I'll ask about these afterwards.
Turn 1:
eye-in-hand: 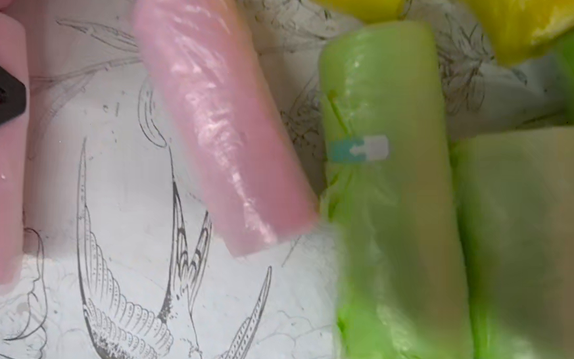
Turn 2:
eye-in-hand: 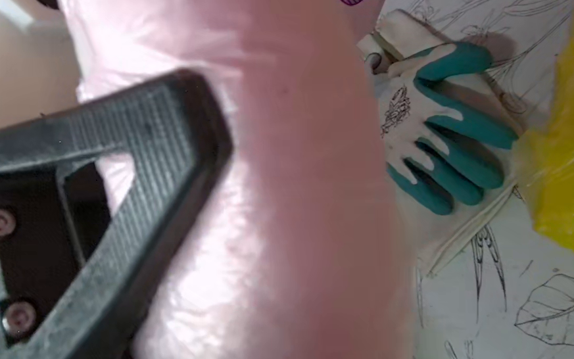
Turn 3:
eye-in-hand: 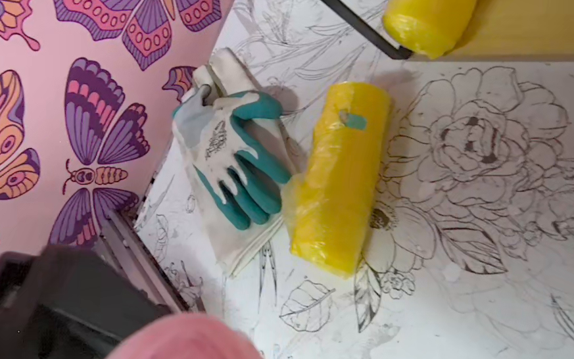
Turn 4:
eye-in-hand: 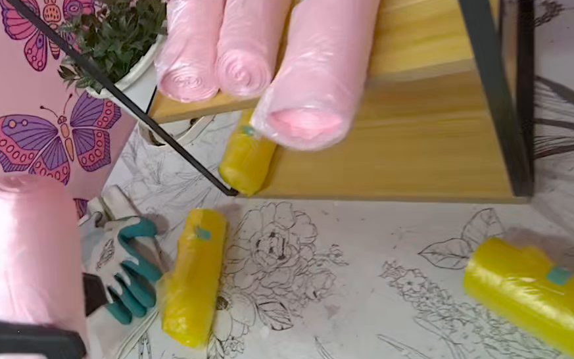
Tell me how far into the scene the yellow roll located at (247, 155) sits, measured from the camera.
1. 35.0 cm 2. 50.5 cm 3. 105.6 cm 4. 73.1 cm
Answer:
2
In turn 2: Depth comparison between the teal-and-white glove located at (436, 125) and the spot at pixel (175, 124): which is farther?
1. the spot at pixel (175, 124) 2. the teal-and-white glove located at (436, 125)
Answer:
2
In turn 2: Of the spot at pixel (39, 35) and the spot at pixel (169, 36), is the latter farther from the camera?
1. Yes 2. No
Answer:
2
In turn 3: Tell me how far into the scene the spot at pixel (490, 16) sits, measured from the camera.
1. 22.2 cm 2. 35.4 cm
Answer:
2
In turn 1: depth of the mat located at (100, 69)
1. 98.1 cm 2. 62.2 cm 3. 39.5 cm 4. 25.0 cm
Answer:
4
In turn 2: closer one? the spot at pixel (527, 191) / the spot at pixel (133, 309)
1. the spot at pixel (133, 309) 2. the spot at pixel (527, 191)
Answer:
1
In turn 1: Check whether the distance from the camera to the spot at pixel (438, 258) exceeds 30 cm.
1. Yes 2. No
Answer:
2
